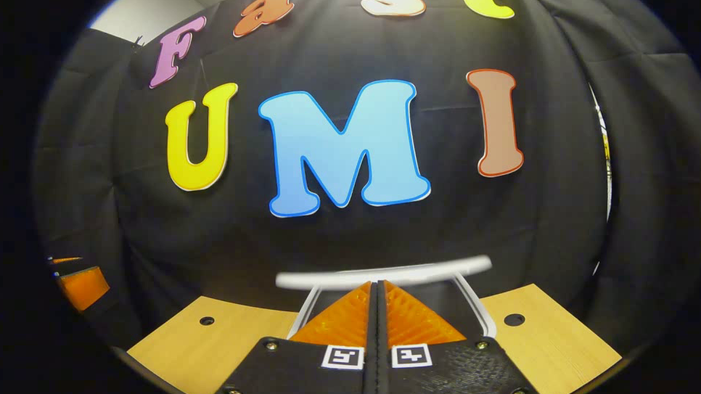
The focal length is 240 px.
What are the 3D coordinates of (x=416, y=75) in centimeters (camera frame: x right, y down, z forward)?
(13.9, -30.4, 43.0)

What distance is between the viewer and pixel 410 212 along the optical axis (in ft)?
1.576

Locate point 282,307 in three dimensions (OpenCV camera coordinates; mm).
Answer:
(-203, 361, 581)

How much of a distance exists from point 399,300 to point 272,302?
60.5cm

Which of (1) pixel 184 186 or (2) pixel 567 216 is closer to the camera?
(2) pixel 567 216

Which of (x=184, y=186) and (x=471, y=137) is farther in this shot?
(x=184, y=186)

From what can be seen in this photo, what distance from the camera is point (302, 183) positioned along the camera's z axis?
0.480m

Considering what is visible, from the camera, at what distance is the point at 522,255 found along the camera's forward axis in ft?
1.570

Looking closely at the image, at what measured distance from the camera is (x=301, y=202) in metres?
0.489

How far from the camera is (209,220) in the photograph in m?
0.540

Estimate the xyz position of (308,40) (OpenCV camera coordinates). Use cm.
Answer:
(-12.1, -43.8, 44.7)

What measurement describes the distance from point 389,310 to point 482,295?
58.8 cm

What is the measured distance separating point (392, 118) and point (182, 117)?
1.937 feet

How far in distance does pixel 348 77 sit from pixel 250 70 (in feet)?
0.873

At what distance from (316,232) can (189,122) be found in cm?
50.0

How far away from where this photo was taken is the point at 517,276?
490 millimetres

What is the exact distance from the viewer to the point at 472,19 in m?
0.383

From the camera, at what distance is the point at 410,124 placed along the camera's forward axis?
442mm

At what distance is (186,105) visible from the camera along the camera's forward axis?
50.0 cm

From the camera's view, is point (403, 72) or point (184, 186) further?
point (184, 186)

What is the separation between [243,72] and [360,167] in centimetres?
42.7
